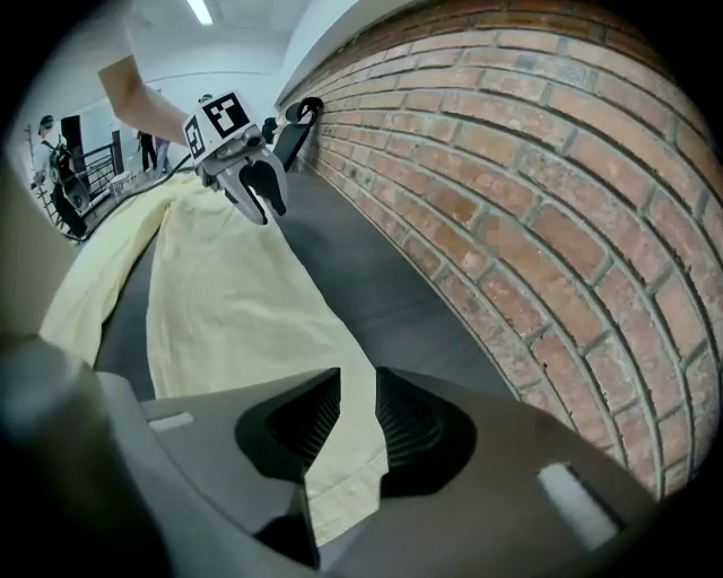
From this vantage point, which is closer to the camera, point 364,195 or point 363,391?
point 363,391

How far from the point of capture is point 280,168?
0.761 feet

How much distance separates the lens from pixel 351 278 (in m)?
0.272

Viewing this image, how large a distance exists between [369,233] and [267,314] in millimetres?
303

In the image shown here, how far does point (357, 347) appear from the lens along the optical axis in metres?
0.191

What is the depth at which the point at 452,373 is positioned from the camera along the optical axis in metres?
0.197

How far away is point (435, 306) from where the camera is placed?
11.06 inches

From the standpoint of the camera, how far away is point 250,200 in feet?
0.679

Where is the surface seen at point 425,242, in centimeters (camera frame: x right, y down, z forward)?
(13.2, -8.8, 32.5)

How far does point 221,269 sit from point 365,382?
24.5cm

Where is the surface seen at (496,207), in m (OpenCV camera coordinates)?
(0.204, -0.117, 0.200)

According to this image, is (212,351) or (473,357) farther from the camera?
(473,357)

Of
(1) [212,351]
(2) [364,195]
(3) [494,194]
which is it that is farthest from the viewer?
(2) [364,195]

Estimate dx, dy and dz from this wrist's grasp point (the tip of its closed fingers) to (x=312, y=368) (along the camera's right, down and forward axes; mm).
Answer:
(-41, 31, 53)

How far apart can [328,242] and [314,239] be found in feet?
0.088

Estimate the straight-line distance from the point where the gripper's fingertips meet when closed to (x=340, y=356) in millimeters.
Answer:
77

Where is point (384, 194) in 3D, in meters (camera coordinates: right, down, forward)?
(0.063, -0.231, 0.399)

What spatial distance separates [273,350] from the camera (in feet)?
0.527

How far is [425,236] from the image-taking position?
1.059 ft

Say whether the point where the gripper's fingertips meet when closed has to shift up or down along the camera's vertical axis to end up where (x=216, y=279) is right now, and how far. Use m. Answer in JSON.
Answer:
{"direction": "up", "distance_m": 0.062}

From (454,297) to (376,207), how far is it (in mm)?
304

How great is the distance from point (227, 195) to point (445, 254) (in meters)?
0.372

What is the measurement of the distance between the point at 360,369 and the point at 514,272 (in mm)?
247

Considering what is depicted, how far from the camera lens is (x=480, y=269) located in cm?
23.9

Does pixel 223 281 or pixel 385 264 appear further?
pixel 385 264

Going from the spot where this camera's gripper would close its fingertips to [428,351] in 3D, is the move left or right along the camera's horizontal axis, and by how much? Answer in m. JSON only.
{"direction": "right", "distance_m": 0.100}

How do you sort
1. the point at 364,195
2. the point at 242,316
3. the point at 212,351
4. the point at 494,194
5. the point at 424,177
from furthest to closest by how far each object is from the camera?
the point at 364,195
the point at 424,177
the point at 494,194
the point at 242,316
the point at 212,351
